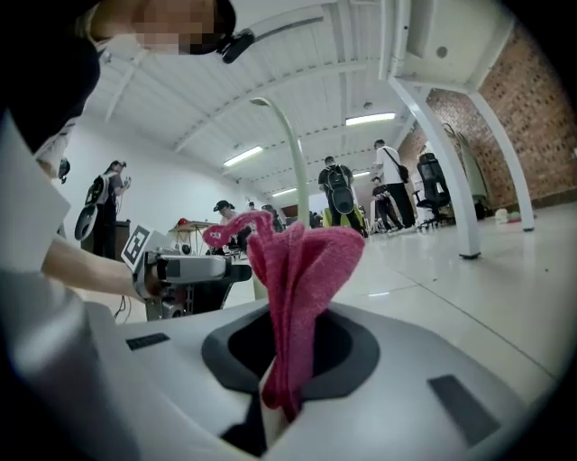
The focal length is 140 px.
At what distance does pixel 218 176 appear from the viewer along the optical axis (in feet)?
13.275

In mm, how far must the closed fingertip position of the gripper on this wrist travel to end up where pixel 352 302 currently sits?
210

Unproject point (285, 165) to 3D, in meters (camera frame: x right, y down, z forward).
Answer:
(-0.243, -2.396, 4.647)

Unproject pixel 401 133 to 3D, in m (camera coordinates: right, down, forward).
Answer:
(3.110, -2.768, 2.721)

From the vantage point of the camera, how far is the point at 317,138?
3188 millimetres

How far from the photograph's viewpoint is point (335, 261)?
0.083m

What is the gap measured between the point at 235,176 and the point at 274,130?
2554mm

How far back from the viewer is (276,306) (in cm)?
8.2

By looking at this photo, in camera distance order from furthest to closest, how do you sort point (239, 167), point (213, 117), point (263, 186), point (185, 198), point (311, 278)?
point (263, 186) → point (239, 167) → point (185, 198) → point (213, 117) → point (311, 278)

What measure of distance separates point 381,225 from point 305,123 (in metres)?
3.816

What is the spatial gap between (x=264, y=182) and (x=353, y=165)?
3.874 meters

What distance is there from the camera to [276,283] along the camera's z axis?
8.2 cm

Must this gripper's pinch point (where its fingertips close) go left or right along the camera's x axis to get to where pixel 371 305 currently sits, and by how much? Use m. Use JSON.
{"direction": "right", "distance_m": 0.153}

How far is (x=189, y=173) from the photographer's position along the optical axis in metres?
2.982

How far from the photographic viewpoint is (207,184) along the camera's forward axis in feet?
11.702

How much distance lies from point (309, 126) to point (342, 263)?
3949mm

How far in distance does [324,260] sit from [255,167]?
510.5 cm

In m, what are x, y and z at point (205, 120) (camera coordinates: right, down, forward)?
(-1.856, -2.372, 2.120)

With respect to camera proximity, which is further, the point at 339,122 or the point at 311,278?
the point at 339,122

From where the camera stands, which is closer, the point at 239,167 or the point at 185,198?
the point at 185,198

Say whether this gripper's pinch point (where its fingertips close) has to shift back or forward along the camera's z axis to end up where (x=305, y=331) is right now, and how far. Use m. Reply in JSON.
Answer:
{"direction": "back", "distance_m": 0.028}

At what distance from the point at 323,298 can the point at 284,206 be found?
7312mm

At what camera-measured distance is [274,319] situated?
8.2cm

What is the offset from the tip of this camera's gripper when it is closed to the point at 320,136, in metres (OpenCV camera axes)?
(0.766, -2.583, 3.051)

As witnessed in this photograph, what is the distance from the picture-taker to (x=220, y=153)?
3.338 metres

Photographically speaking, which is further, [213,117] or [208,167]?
[208,167]

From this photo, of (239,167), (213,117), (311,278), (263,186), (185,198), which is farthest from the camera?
(263,186)
